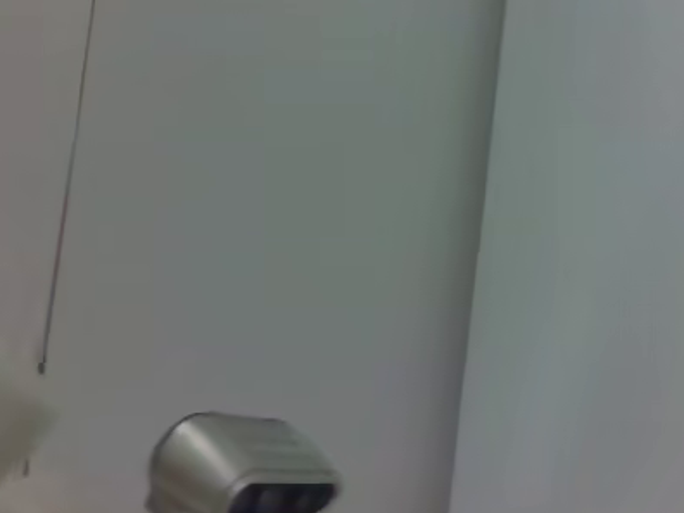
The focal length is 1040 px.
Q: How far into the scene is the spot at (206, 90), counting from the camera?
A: 34.6in
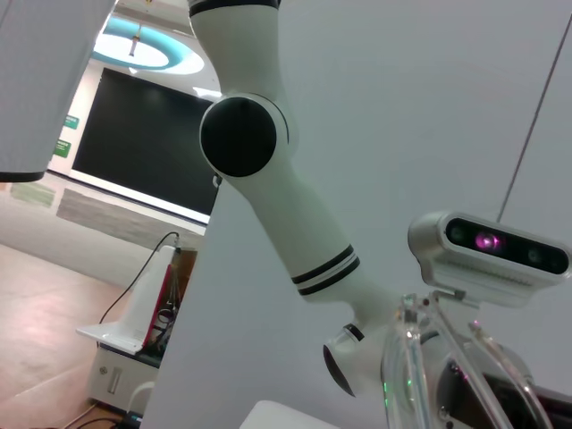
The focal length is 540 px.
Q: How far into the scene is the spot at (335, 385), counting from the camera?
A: 30.1in
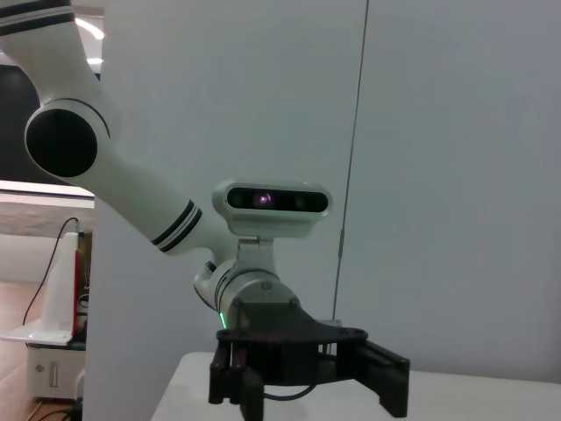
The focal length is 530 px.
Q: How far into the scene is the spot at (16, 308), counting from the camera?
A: 123.1in
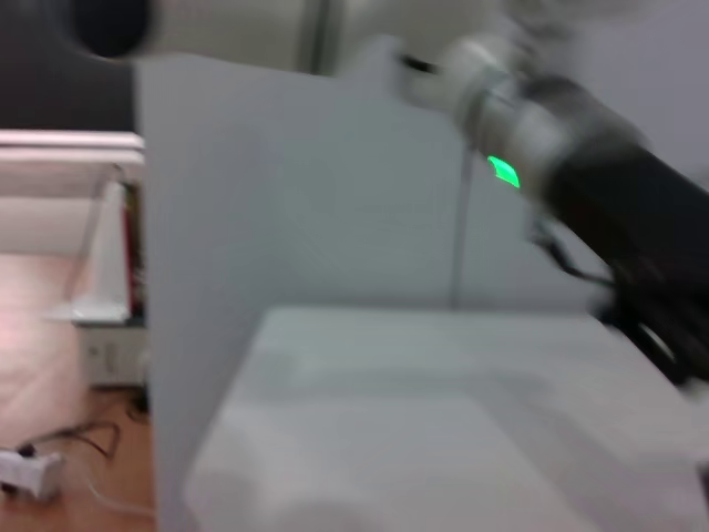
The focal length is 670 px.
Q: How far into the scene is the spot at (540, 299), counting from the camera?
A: 32.6in
